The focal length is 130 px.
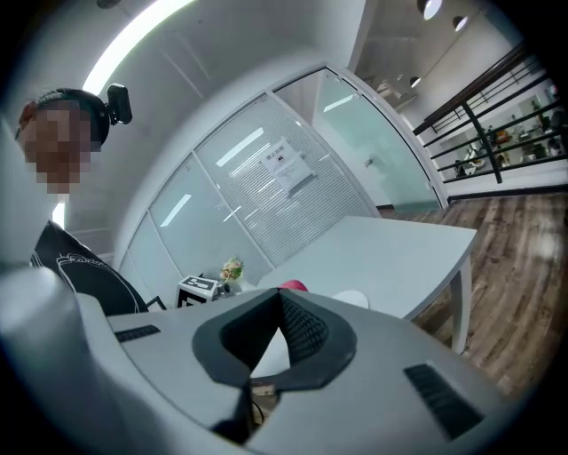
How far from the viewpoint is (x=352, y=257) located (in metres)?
0.528

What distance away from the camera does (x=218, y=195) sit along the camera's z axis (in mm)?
1329

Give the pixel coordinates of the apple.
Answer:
[295, 285]

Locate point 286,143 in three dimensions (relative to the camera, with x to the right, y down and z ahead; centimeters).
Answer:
(2.2, -81.1, 121.8)

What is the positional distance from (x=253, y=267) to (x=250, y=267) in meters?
0.032

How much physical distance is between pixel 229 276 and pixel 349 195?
1.207m

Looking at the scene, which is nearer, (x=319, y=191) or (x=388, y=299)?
(x=388, y=299)

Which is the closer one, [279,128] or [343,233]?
[343,233]

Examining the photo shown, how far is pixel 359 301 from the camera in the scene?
0.293 metres

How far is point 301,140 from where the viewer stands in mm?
1205

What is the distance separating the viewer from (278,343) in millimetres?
344

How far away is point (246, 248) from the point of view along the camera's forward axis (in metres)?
1.336

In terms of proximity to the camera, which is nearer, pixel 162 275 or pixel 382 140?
pixel 382 140

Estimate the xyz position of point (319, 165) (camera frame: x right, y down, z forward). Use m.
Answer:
(0.345, -0.568, 1.205)

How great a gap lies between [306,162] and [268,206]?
1.867 feet

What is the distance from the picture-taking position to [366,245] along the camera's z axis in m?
0.518

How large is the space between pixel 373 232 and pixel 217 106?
7.046 feet

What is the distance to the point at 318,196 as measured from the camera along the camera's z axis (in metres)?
1.229
